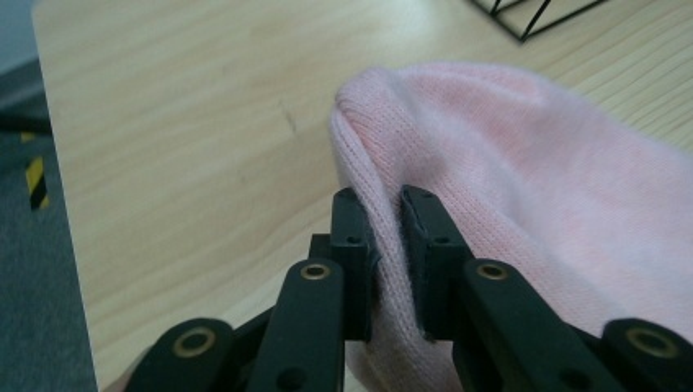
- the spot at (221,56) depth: 10.7 inches
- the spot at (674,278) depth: 6.3 inches
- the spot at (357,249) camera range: 3.1 inches
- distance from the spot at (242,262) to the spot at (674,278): 8.2 inches
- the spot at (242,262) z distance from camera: 7.6 inches
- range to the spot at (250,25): 11.2 inches
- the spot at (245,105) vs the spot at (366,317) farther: the spot at (245,105)
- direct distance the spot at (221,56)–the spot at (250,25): 1.5 inches
